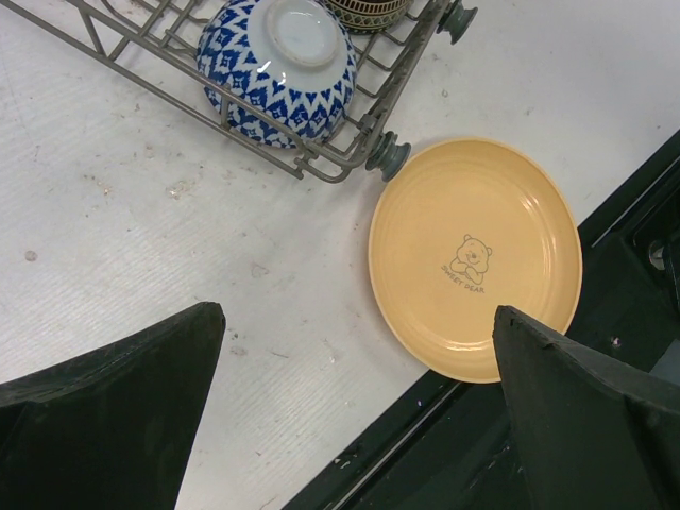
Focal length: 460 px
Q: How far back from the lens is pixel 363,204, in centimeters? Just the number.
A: 37.2
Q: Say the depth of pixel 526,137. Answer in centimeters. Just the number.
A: 42.4
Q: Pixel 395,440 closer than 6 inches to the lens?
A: no
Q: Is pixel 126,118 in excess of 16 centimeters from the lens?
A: yes
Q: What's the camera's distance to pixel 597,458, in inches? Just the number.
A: 3.0
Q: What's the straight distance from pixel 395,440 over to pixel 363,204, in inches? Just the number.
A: 7.5
